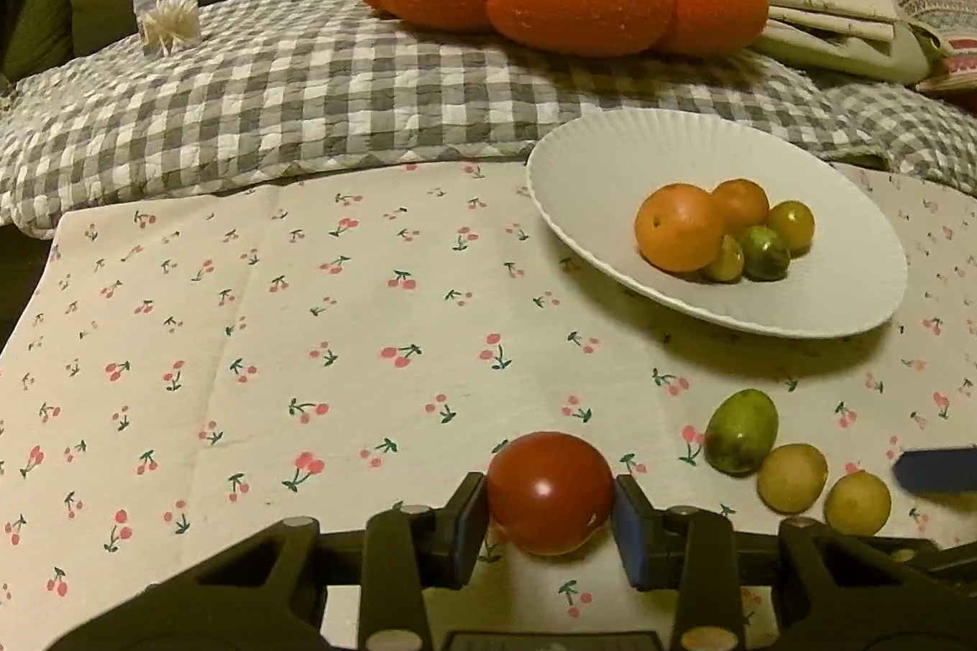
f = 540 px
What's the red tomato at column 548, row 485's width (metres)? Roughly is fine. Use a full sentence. Side to side, the width of the red tomato at column 548, row 485 is about 0.03 m.
